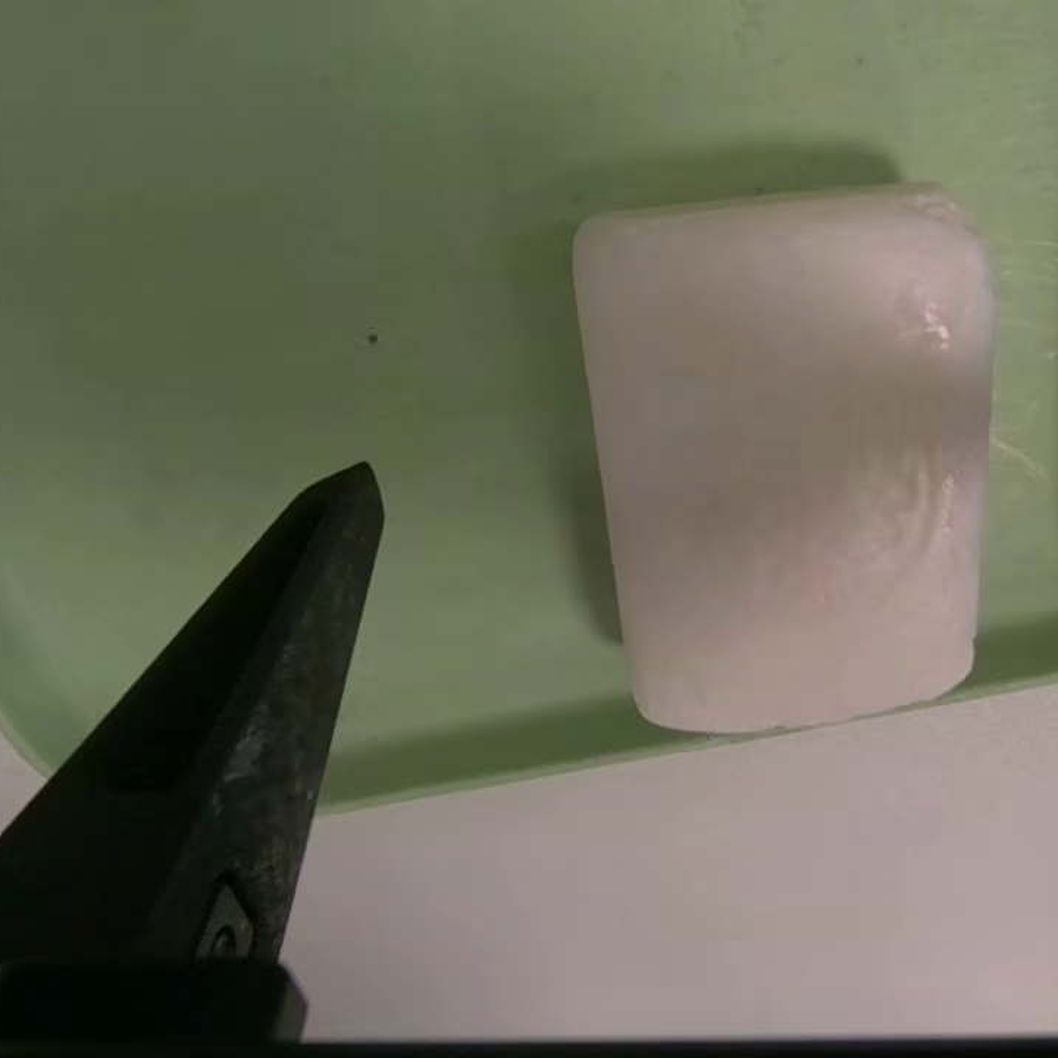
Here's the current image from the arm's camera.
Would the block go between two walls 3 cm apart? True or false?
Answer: false
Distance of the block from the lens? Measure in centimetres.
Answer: Somewhere near 14.2 cm.
